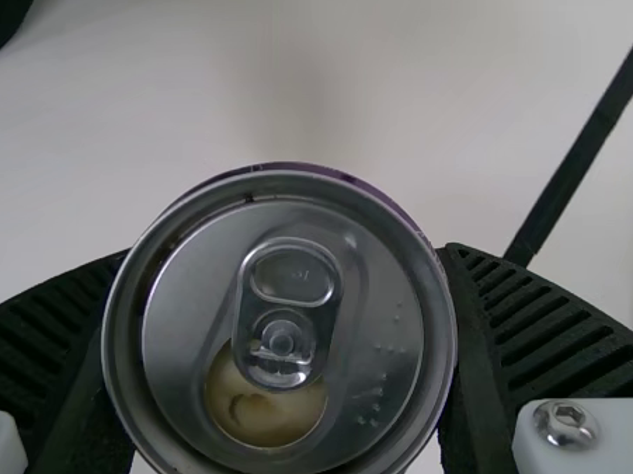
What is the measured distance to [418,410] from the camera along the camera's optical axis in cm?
8.5

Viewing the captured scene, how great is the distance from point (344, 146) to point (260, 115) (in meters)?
0.054

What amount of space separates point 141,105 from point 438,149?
18.2 cm

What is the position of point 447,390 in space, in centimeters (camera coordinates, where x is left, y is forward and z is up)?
(-2.0, 8.3, -2.3)

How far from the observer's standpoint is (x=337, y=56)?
33.8 cm

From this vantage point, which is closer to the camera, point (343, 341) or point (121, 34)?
point (343, 341)

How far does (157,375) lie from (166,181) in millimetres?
253

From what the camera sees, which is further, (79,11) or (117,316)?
(79,11)

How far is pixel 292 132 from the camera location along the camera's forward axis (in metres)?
0.334

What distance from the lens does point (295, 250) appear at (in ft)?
0.271

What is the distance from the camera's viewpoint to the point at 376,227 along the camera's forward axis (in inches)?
3.39

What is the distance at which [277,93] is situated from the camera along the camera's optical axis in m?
0.333

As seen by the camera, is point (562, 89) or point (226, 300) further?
point (562, 89)

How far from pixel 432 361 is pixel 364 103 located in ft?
0.901

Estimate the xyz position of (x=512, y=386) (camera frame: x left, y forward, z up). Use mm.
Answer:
(-28, 78, -21)

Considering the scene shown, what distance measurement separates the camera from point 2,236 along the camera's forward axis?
1.024 ft

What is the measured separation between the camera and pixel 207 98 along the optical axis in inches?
12.89

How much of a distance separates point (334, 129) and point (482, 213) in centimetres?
10.8

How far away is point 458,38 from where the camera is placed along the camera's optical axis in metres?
0.348

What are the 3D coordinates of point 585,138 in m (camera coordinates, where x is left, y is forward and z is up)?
(-0.180, 0.359, 0.066)

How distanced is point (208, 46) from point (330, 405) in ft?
0.944
